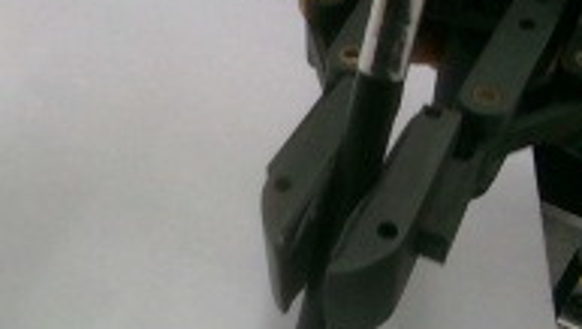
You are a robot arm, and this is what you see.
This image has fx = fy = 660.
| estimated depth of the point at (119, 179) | 11.6 in |
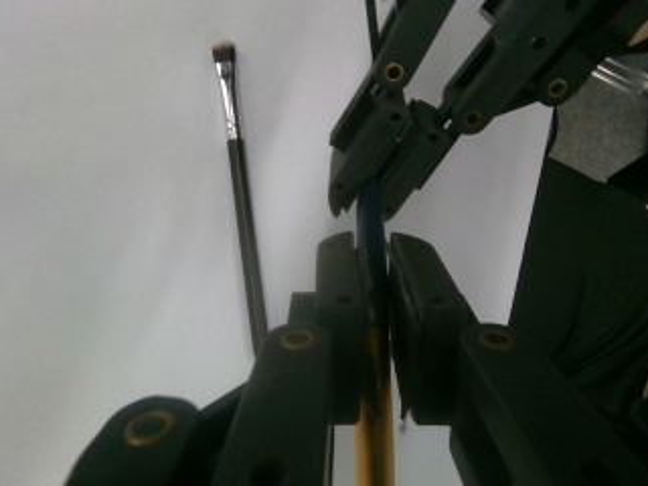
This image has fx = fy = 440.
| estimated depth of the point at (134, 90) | 8.0 in |
